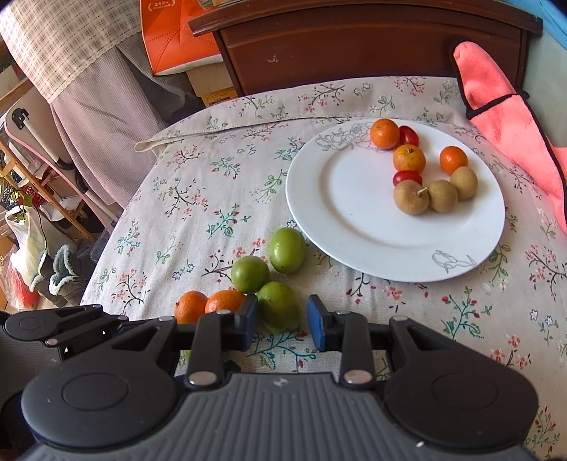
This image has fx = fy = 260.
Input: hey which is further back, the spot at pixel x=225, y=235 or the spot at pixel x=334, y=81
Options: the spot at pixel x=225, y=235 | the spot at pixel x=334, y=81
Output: the spot at pixel x=334, y=81
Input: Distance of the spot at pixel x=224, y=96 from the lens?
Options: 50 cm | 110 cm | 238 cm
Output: 50 cm
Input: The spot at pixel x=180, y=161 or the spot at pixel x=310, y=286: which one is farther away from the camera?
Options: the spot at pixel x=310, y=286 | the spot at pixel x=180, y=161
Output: the spot at pixel x=180, y=161
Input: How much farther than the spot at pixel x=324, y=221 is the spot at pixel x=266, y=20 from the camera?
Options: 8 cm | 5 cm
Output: 5 cm
